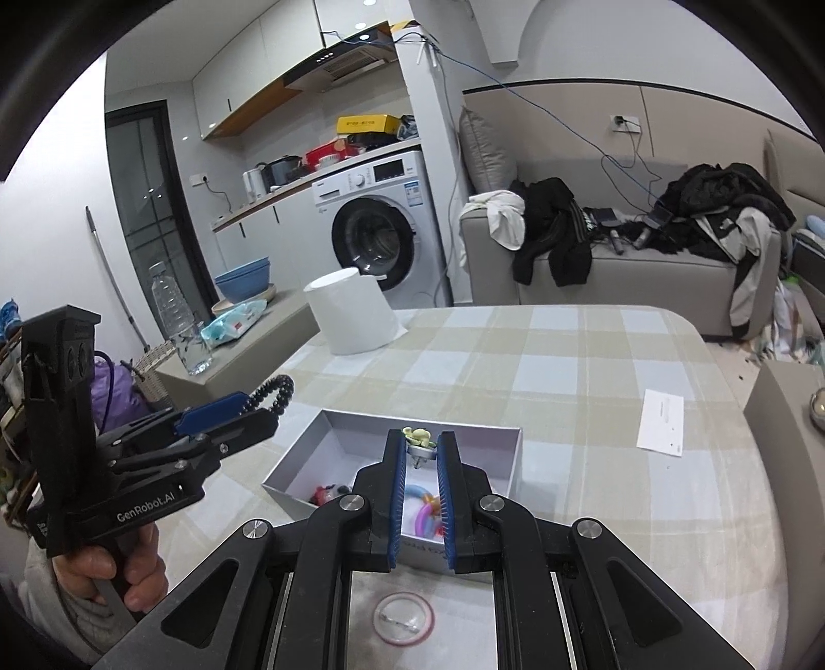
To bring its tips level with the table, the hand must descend one hundred thirty-four millimetres.
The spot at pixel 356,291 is ninety-four millimetres above the table.
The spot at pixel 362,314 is fifty-eight millimetres above the table.
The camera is two hundred thirty millimetres above the table.
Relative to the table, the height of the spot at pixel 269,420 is one hundred thirty-four millimetres.
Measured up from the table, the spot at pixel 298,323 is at twenty-eight millimetres.
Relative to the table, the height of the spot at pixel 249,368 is seventeen millimetres.
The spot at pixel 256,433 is one hundred thirty-three millimetres above the table.
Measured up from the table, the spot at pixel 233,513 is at zero millimetres.
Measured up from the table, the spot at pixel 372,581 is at zero millimetres.
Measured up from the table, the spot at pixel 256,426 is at one hundred thirty-seven millimetres.
